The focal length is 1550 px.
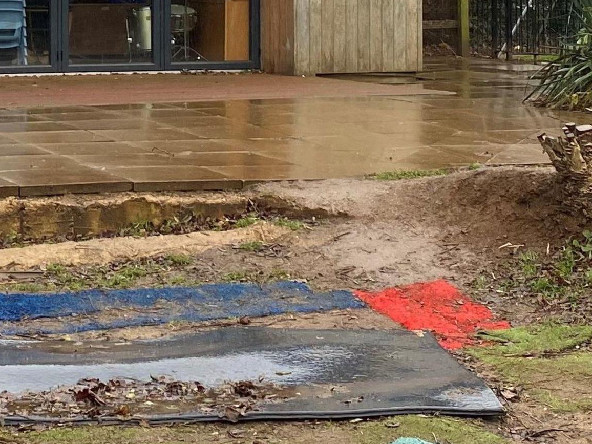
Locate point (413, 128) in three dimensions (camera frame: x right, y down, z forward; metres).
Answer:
(0.76, -0.61, 10.14)

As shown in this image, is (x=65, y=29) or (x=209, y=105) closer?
(x=209, y=105)

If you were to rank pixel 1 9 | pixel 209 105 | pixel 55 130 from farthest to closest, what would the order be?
pixel 1 9, pixel 209 105, pixel 55 130

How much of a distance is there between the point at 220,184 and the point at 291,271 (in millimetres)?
1118

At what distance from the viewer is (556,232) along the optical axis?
6970 millimetres

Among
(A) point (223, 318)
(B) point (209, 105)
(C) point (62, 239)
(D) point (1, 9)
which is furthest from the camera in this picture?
(D) point (1, 9)

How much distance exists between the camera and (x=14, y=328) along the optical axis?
18.1 ft

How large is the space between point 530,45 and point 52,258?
14.0 metres

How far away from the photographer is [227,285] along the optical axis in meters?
6.17

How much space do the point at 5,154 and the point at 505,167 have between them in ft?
8.80

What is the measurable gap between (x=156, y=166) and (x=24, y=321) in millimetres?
2447

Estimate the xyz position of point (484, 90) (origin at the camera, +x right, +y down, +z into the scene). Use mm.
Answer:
(1648, -1159, 13666)

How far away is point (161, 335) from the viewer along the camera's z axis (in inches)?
215

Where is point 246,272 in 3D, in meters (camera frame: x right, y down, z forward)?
(-0.21, 0.21, 6.47)

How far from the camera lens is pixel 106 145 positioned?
8853 mm

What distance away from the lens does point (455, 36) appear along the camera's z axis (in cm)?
1917

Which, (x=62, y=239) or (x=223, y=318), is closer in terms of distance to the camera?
(x=223, y=318)

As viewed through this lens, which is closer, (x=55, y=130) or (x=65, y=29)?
(x=55, y=130)

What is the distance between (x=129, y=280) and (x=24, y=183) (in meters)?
1.17

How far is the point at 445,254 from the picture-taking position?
6.87 metres

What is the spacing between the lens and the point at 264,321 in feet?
18.7

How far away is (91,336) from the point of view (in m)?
5.40

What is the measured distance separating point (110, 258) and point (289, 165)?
181 centimetres
